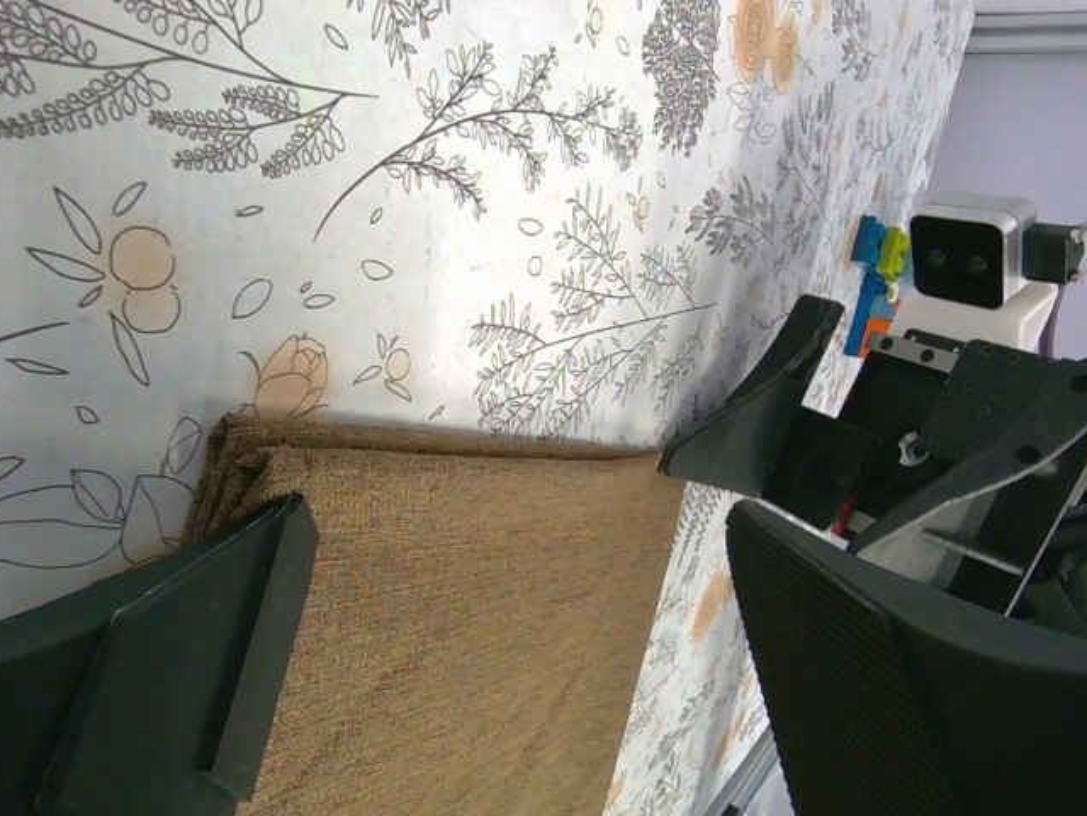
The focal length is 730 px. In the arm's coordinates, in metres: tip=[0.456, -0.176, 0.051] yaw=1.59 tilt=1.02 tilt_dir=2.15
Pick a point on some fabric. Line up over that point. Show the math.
Fabric: pixel (495, 539)
Going straight down, the gripper lands at: (385, 460)
Offset right in the image ≈ 0.040 m
Offset up in the image ≈ -0.042 m
Image right, in the arm's axes = (cos(yaw), sin(yaw)) = (cos(1.59), sin(1.59)) = (-0.019, 1.000)
Image up, in the arm's axes = (-sin(yaw), cos(yaw)) = (-1.000, -0.019)
Move = offset right × image right + offset up × image up = 0.040 × (-0.019, 1.000) + (-0.042) × (-1.000, -0.019) = (0.041, 0.041) m
Target = tip + move = (0.456, -0.176) + (0.041, 0.041) = (0.497, -0.135) m
Length of the move = √(0.041² + 0.041²) = 0.058 m
Already lined up (within 0.02 m)? 0.058 ≥ 0.02, so no
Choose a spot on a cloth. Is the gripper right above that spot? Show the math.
Cloth: pixel (175, 211)
Going straight down, the gripper lands at: (385, 460)
Offset right in the image ≈ -0.039 m
Offset up in the image ≈ 0.061 m
Image right, in the arm's axes = (cos(yaw), sin(yaw)) = (cos(1.59), sin(1.59)) = (-0.019, 1.000)
Image up, in the arm's axes = (-sin(yaw), cos(yaw)) = (-1.000, -0.019)
Move = offset right × image right + offset up × image up = -0.039 × (-0.019, 1.000) + 0.061 × (-1.000, -0.019) = (-0.060, -0.040) m
Target = tip + move = (0.456, -0.176) + (-0.060, -0.040) = (0.396, -0.216) m
Length of the move = √((-0.060)² + (-0.040)²) = 0.072 m
Lined up (within 0.02 m)? 0.072 ≥ 0.02, so no
